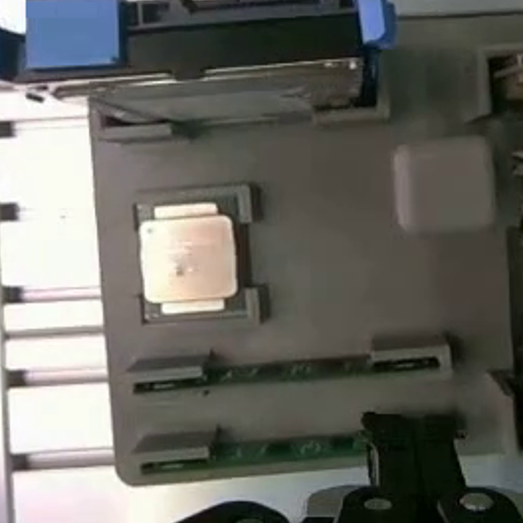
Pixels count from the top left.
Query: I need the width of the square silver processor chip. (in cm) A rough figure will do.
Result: 4cm
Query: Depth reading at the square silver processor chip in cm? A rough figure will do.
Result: 35cm
